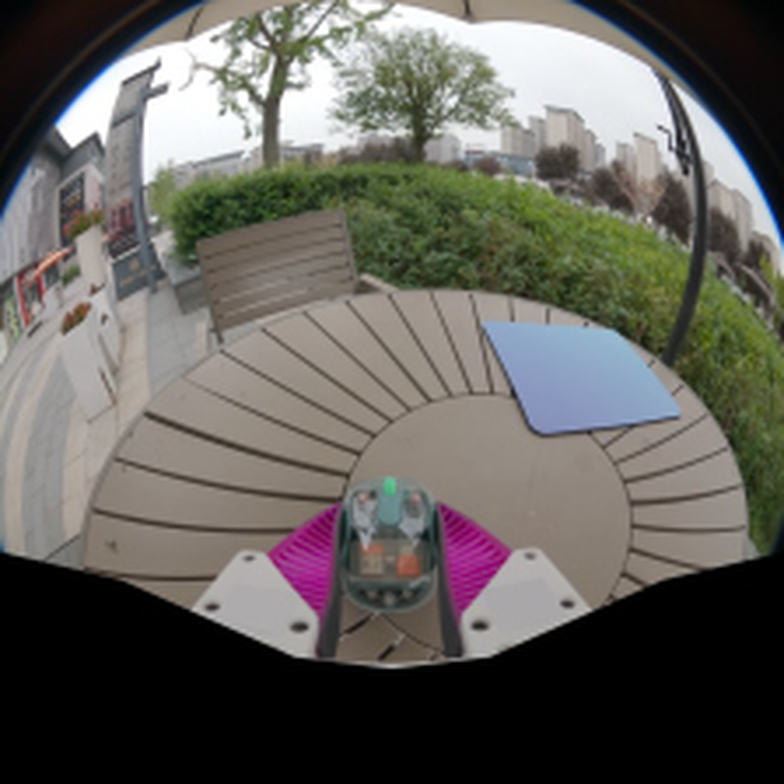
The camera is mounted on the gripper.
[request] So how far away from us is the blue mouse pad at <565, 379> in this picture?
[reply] Roughly 318mm
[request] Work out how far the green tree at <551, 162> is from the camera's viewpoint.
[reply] Roughly 3436mm
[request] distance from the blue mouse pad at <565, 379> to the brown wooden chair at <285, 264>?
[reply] Roughly 810mm
